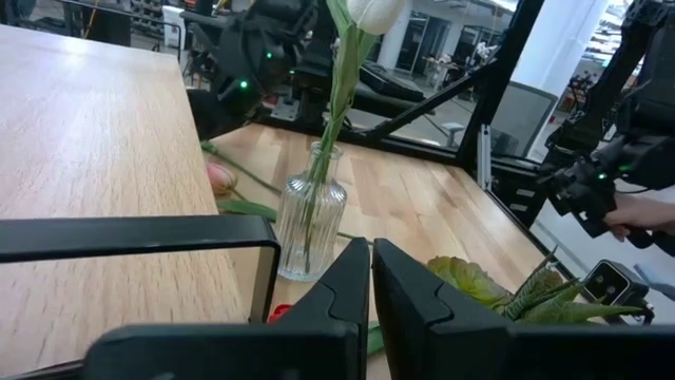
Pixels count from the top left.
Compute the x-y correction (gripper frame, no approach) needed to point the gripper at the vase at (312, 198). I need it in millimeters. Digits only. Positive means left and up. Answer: (36, -56)
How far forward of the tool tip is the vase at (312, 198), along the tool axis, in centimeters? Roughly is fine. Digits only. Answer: 20
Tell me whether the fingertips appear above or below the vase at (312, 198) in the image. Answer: below
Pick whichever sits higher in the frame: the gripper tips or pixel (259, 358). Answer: the gripper tips
